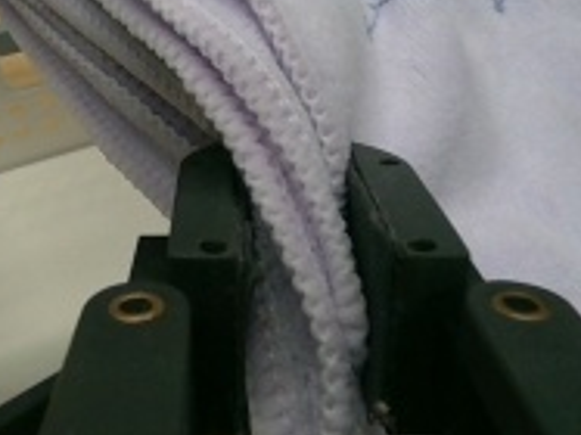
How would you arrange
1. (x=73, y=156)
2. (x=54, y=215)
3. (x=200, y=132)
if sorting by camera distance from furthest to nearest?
1. (x=73, y=156)
2. (x=54, y=215)
3. (x=200, y=132)

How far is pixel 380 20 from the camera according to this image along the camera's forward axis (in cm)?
13.1

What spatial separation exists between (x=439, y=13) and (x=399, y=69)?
20 mm

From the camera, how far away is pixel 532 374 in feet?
0.21

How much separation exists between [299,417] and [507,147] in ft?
0.24

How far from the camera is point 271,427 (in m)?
0.09

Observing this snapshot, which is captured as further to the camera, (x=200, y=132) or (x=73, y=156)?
(x=73, y=156)

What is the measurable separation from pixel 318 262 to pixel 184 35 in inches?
1.41

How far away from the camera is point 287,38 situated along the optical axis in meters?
0.10

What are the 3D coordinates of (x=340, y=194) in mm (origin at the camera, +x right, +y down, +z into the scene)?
(7, -3, 94)

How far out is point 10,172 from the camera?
1.162 ft

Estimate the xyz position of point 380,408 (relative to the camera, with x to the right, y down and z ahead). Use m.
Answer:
(0.010, 0.023, 0.085)

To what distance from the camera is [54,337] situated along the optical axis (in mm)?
297

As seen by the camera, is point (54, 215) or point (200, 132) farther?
point (54, 215)

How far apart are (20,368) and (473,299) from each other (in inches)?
10.12

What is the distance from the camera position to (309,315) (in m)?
0.09

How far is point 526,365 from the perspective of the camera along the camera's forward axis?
6.5 cm

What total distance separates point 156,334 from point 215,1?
53mm

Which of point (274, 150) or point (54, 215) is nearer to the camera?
point (274, 150)

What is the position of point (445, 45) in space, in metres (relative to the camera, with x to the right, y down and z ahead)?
(0.030, -0.033, 0.131)

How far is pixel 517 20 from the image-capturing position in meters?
0.15

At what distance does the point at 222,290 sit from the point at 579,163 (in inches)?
3.55

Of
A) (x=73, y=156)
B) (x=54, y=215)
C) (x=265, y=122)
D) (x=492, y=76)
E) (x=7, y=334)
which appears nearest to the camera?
(x=265, y=122)
